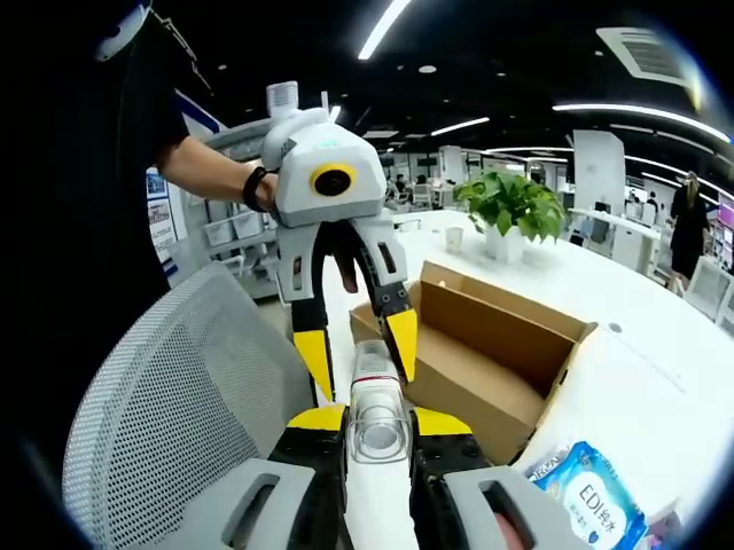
The camera is separated from point (512, 139) by 432.2 cm.
The camera sees point (571, 201) at a depth of 363.5 cm.
Going straight from the potted plant seen at (505, 206) to the brown shoe box seen at (493, 344) covers 46.0 cm.
Measured from the camera, the potted plant seen at (505, 206) is 60.1 cm away.
Point (508, 177) sits 56.3 cm from the camera.
Between point (202, 383) and the brown shoe box seen at (493, 344), the object deeper in the scene is the brown shoe box seen at (493, 344).
Point (360, 190) appears at a camera distance of 14.3 cm.
The distance from the camera to point (387, 471) is 21.0 cm.
